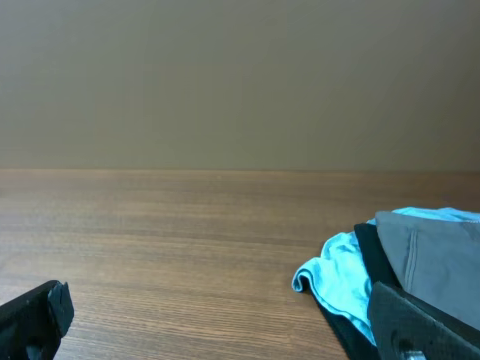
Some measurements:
**Does the shorts at (473, 261) appear somewhere other than left of the photo's centre?**
yes

**Going by the picture, should the shorts at (473, 261) be shifted left or right to make it more off-centre?**
right

